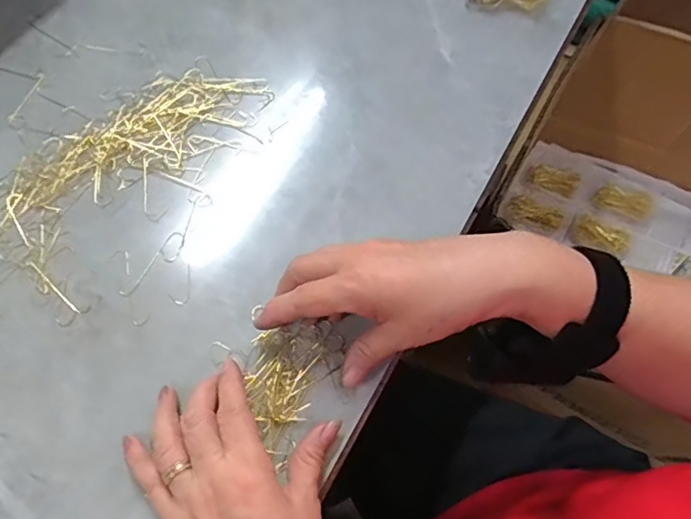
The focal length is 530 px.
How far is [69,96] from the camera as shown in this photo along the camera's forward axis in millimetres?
451

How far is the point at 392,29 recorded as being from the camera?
516 mm

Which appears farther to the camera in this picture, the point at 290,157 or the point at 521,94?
the point at 521,94

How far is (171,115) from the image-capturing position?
447mm

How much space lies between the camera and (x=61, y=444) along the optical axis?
1.042 feet

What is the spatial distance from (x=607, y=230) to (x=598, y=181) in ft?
0.330

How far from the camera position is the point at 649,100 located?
723mm

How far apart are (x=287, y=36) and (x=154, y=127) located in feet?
0.513

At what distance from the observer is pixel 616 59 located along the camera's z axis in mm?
700

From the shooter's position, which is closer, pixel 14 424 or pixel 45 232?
pixel 14 424

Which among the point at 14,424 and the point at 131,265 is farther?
the point at 131,265

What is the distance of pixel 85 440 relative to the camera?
1.051 feet

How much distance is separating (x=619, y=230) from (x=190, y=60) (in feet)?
2.063

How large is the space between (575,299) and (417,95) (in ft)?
0.827

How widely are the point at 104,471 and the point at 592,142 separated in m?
0.765

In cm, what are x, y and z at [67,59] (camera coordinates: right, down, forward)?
(-24.7, -17.5, 47.1)

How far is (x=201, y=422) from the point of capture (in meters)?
0.291

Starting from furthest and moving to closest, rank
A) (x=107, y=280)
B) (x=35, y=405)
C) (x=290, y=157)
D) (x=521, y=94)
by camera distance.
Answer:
(x=521, y=94) → (x=290, y=157) → (x=107, y=280) → (x=35, y=405)

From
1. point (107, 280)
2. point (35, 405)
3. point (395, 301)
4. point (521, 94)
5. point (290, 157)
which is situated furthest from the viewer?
point (521, 94)

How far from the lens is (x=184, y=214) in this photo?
1.324ft

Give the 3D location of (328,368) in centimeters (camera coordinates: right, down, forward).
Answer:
(-1.2, 7.4, 35.4)

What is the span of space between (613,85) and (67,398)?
72.5 centimetres

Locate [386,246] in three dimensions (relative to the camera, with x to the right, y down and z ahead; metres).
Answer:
(0.023, -0.007, 0.317)
